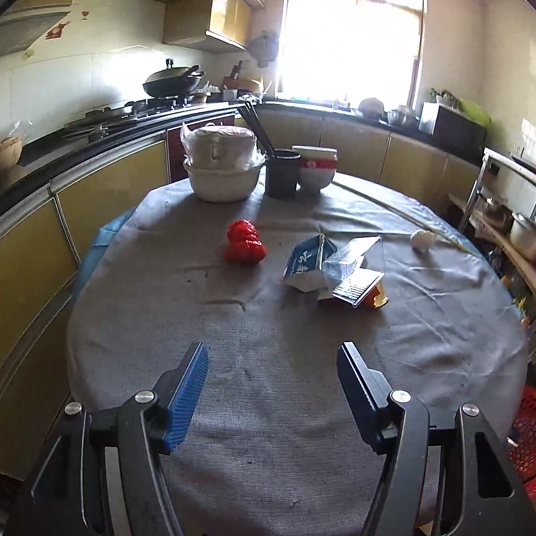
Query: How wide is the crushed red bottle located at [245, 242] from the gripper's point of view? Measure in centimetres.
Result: Maybe 5.6 cm.
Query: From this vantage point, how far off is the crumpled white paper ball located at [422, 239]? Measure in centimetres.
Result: Close to 44.4 cm.
